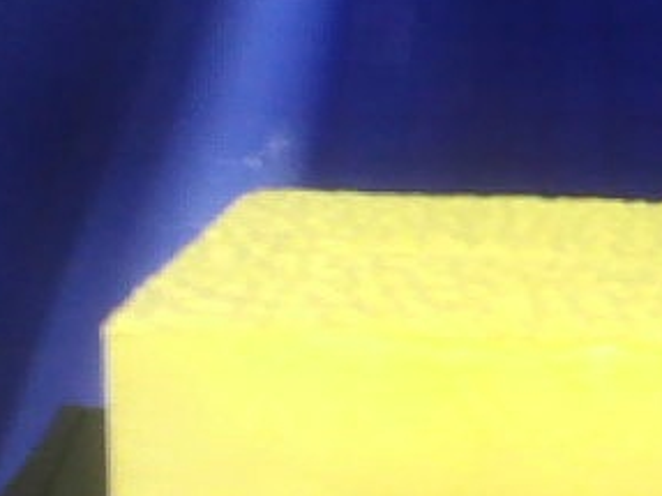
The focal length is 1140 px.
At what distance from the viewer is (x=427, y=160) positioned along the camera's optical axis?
0.512 meters

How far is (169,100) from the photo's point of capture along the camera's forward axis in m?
0.555

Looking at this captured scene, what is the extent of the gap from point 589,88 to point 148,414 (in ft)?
1.556

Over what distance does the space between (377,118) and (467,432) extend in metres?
0.460

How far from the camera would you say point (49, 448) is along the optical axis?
0.337 ft

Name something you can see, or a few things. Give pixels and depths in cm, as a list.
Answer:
- yellow foam block (478, 485): 7.9 cm
- blue bin (492, 47): 55.3 cm

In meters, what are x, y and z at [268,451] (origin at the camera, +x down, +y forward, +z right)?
(0.014, 0.080, -0.004)

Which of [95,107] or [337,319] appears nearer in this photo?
[337,319]

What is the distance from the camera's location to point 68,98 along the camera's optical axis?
52.7 centimetres

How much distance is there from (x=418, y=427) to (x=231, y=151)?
18.02 inches

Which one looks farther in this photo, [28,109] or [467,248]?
[28,109]

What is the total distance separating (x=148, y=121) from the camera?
0.547 metres

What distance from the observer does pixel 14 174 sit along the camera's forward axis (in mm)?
482

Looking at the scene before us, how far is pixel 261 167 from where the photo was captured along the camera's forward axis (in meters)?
0.522

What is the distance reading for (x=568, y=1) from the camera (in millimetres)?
567

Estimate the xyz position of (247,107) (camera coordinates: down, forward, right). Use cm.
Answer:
(-6.7, 54.7, -3.9)

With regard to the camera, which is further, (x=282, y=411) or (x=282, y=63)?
(x=282, y=63)
